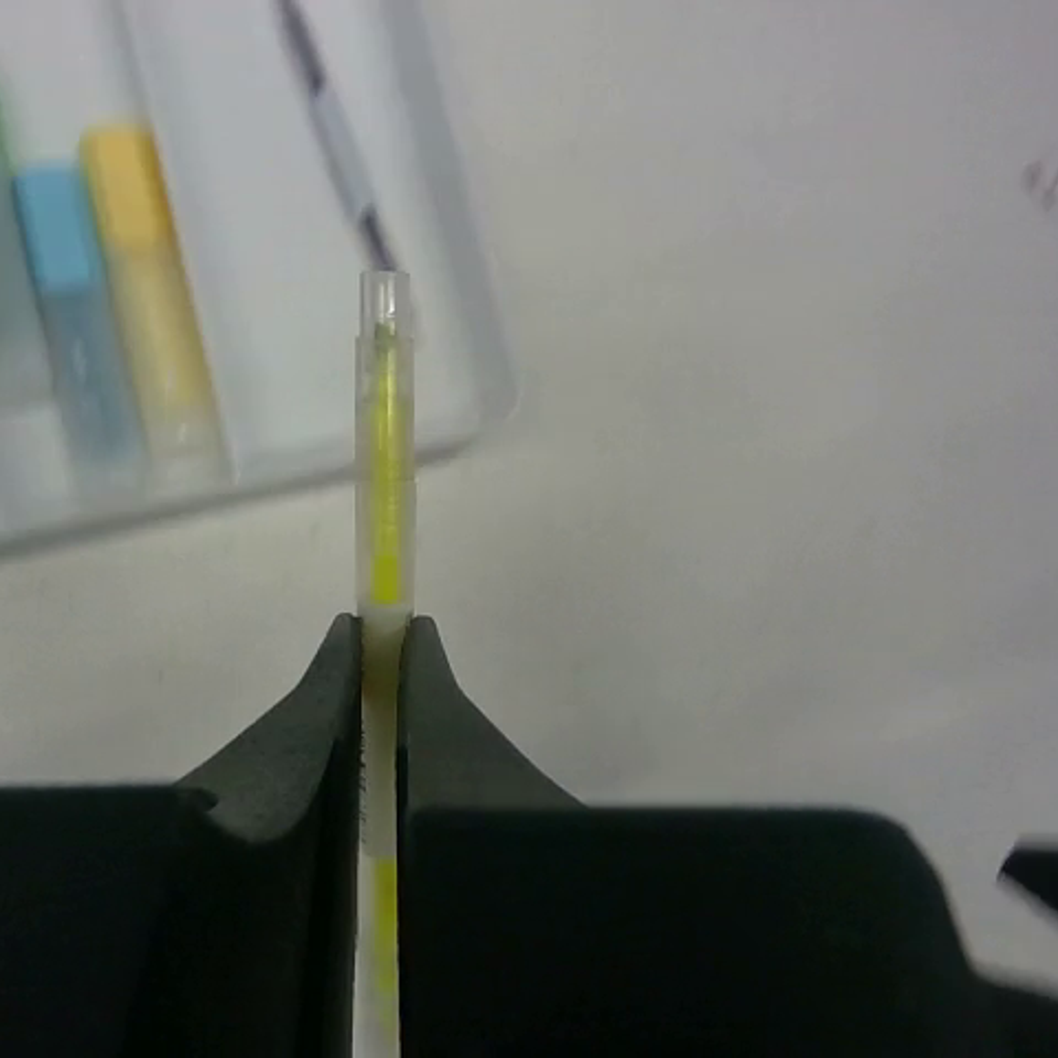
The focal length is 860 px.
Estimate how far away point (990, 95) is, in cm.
38.0
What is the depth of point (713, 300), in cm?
33.8
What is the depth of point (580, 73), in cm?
33.0
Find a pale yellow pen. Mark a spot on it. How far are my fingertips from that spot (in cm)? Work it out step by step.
Where the fingertips would meet: at (381, 678), depth ≈ 14.8 cm
Pale yellow pen: at (157, 320), depth ≈ 27.8 cm
Ahead = object depth - fingertip depth = 27.8 - 14.8 = 13.0 cm
Right of the fingertips ≈ -8.0 cm
Down from the fingertips ≈ -9.4 cm
Straight-line distance = √(ahead² + right² + down²) = √(13.0² + (-8.0)² + (-9.4)²) = 17.9 cm
